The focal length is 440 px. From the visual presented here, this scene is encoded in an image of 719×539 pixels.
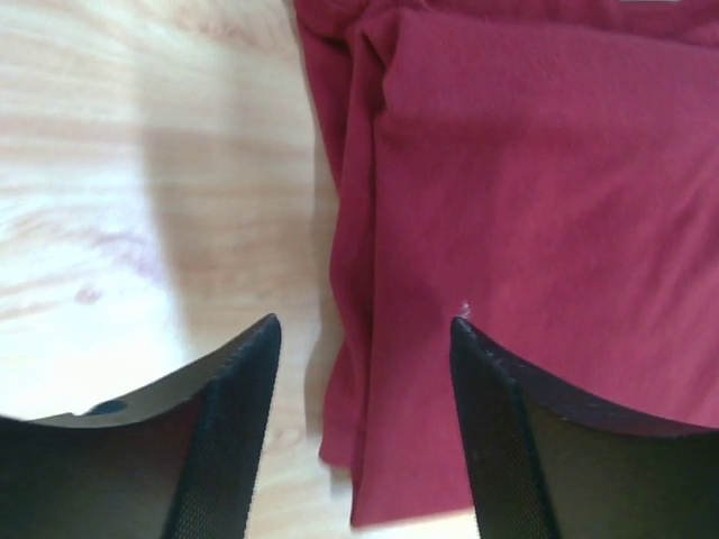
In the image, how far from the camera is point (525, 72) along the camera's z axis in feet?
0.452

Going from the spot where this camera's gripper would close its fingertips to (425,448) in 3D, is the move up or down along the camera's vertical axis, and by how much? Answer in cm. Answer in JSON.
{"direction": "down", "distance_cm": 5.0}

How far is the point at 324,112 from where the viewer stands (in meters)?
0.148

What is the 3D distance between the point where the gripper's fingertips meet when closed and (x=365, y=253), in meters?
0.027

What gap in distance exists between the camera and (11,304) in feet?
0.461

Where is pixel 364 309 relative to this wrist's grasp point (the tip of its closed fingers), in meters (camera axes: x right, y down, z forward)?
(0.000, -0.007, 0.008)

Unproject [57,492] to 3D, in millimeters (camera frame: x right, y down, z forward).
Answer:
(-35, 25, 49)

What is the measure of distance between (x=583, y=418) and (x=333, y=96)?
0.121 meters

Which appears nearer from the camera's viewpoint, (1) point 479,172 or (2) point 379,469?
(1) point 479,172

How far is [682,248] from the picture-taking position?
0.173m

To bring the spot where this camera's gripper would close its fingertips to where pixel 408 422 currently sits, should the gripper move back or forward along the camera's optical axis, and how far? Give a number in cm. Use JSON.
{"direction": "forward", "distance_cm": 1.9}

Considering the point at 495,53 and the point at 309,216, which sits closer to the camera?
the point at 495,53

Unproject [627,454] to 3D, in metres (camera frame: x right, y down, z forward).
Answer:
(0.030, 0.021, 0.049)

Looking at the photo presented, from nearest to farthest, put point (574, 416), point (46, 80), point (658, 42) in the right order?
point (574, 416) → point (46, 80) → point (658, 42)

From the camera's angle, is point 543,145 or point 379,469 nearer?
point 543,145

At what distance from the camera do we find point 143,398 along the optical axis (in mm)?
81

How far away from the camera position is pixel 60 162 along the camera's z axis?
134mm

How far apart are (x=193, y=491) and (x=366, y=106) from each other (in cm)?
11.3

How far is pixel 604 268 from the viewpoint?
0.552 ft

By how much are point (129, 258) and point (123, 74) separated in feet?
0.190

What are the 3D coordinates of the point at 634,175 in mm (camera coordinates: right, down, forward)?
(99, -36, 161)

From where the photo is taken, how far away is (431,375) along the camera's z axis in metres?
0.164

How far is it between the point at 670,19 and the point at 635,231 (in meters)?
0.085

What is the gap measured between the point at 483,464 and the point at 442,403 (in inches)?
2.39

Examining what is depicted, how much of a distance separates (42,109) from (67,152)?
13 mm

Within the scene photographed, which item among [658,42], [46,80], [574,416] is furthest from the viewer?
[658,42]

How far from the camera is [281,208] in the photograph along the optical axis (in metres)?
0.157
